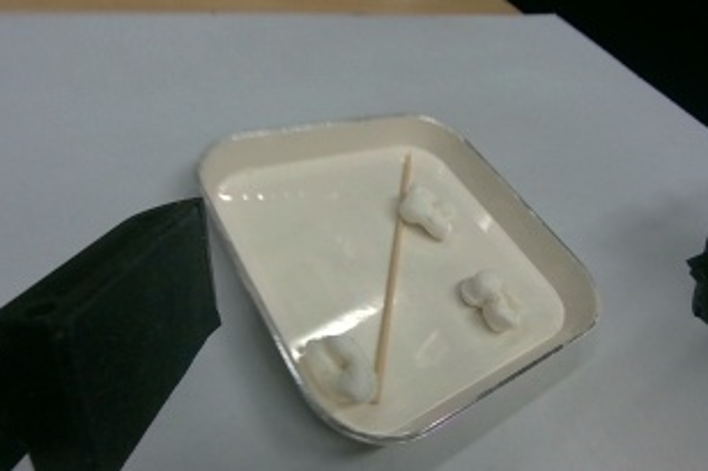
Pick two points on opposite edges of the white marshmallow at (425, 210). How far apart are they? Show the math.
Actual size ≈ 2.6 cm
Opposite edges: (406, 199), (451, 226)
Size in pixels = √((451 − 406)² + (226 − 199)²) = 52 px
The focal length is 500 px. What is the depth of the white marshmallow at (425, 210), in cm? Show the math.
Depth = focal length × actual size ÷ size in pixels = 500 × 2.6 ÷ 52 = 25.0 cm
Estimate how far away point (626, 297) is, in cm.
26.5
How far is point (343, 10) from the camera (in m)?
0.419
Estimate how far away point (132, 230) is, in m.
0.072
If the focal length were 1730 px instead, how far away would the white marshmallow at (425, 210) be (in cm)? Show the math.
Depth = focal length × actual size ÷ size in pixels = 1730 × 2.6 ÷ 52 = 86.5 cm
